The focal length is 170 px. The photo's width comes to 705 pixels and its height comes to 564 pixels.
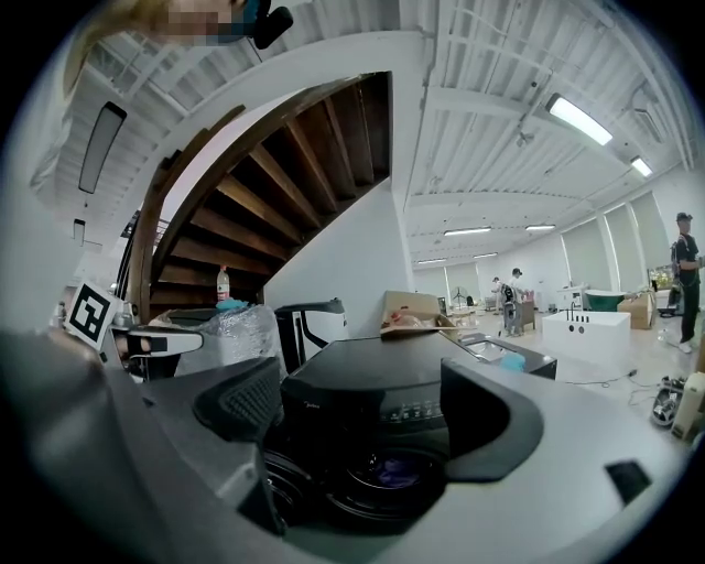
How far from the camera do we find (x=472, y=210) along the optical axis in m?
2.78

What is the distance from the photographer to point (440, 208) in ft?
8.95

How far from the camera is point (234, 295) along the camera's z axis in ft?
5.53

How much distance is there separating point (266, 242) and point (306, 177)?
28.77 inches

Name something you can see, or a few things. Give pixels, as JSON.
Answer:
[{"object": "round door", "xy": [380, 475]}]

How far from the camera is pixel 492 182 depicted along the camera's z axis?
6.441ft

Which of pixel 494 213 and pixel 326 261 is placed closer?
pixel 326 261

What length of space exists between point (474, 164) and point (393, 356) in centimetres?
249.9

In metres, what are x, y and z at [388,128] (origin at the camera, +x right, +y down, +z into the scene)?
(0.267, -1.375, 1.178)

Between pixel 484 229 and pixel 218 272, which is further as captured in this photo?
pixel 484 229

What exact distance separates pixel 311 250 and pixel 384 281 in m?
0.91

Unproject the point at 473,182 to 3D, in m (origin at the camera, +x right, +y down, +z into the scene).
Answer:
(1.736, -1.501, 2.020)

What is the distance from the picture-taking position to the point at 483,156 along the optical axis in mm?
1490

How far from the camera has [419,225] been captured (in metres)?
3.38

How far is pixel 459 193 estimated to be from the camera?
7.574 feet

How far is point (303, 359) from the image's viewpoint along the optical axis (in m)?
1.21

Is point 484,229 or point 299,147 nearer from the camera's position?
point 299,147

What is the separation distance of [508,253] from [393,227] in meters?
4.62
